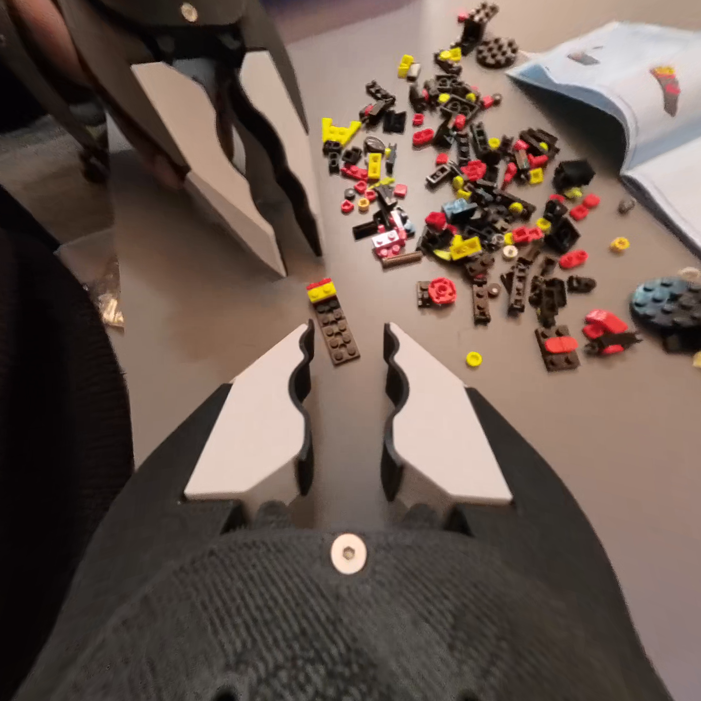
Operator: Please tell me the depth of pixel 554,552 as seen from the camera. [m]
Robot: Somewhere near 0.054 m.
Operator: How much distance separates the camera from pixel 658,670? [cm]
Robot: Close to 12.1 cm.
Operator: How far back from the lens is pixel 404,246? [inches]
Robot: Approximately 7.6 in.
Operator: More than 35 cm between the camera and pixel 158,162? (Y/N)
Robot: N
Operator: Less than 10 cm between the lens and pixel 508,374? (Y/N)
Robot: N
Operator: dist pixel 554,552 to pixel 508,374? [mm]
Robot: The distance is about 121 mm.
